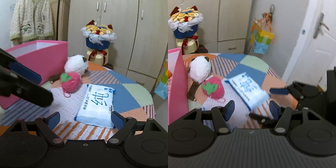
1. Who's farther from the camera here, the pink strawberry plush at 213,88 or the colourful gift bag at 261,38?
The colourful gift bag
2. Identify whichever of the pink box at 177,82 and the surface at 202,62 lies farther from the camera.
The surface at 202,62
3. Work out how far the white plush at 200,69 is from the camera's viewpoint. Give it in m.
0.247 m
